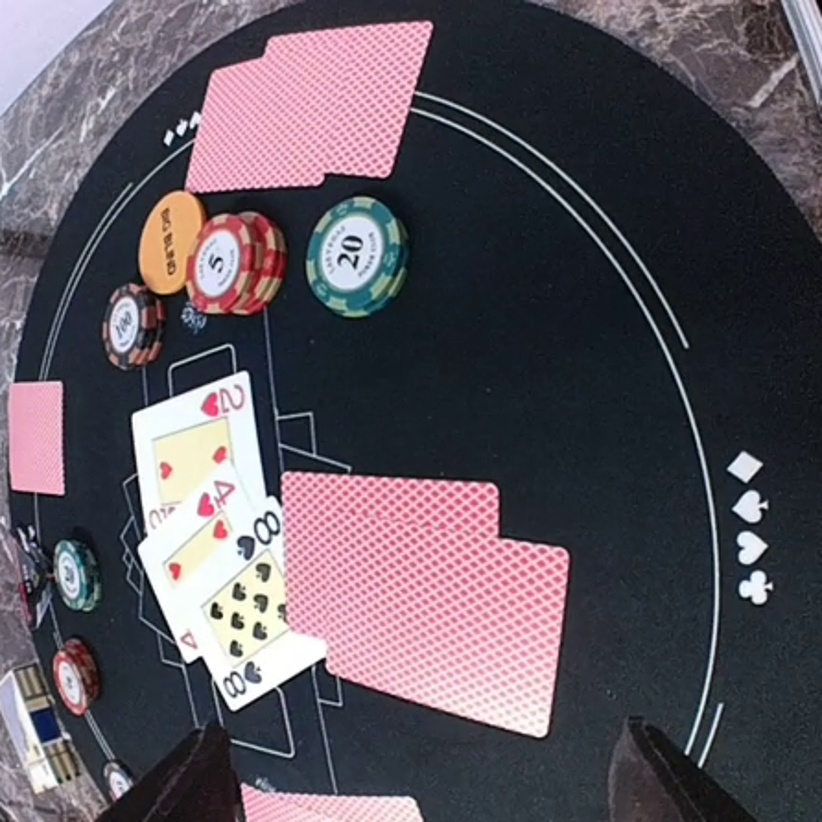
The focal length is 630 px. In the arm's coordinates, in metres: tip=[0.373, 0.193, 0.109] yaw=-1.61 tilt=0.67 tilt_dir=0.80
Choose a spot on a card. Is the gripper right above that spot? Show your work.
Card: at (194, 432)
Spot straight below the gripper: (591, 616)
Gap right in the picture ~ -0.172 m
Gap up in the picture ~ 0.055 m
Picture right, in the arm's axes = (cos(yaw), sin(yaw)) = (cos(-1.61), sin(-1.61)) = (-0.039, -0.999)
Picture up, in the arm's axes = (-sin(yaw), cos(yaw)) = (0.999, -0.039)
Move = gap right * picture right + gap up * picture up = -0.172 * (-0.039, -0.999) + 0.055 * (0.999, -0.039) = (0.062, 0.170) m
Target = tip + move = (0.373, 0.193) + (0.062, 0.170) = (0.435, 0.363) m
Length of the move = sqrt(0.062**2 + 0.170**2) = 0.181 m
Lined up (within 0.02 m)? 0.181 >= 0.02, so no
